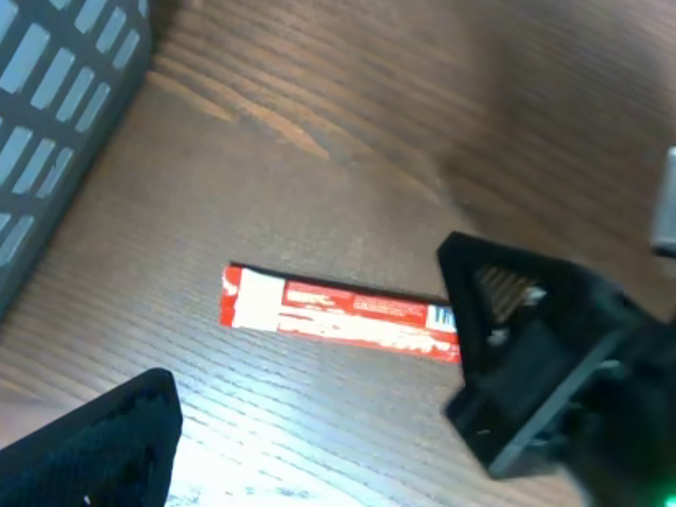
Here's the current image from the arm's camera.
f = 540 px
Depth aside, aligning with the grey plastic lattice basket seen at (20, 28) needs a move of 146 mm to the left and 47 mm up.
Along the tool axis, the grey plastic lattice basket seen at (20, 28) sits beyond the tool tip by 133 mm.
